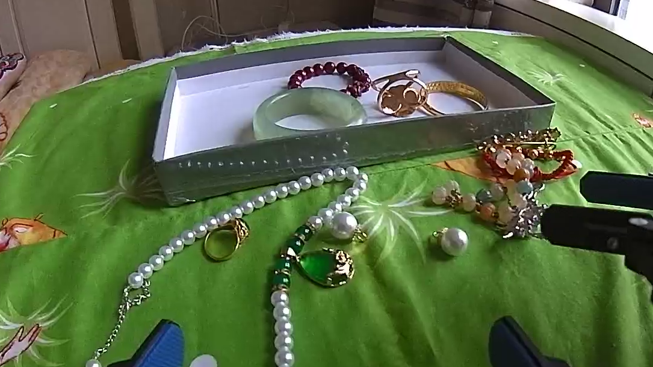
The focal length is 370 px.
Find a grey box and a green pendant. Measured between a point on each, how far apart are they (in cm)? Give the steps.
Grey box: at (189, 177), depth ≈ 19.4 cm
Green pendant: at (326, 267), depth ≈ 16.7 cm
Difference across the image ≈ 8.9 cm
Depth difference = 19.4 - 16.7 = 2.7 cm
Distance = √(difference across the image² + depth difference²) = √(8.9² + 2.7²) = 9.3 cm
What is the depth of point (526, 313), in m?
0.153
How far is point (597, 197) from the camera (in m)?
0.173
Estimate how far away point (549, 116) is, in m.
0.250
